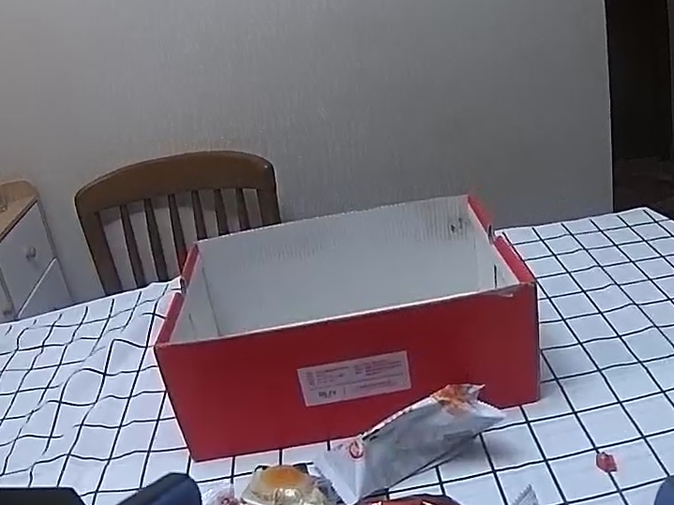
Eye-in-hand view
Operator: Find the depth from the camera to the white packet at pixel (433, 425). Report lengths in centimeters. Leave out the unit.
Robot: 47.2
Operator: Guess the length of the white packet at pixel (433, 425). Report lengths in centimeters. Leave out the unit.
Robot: 11.7
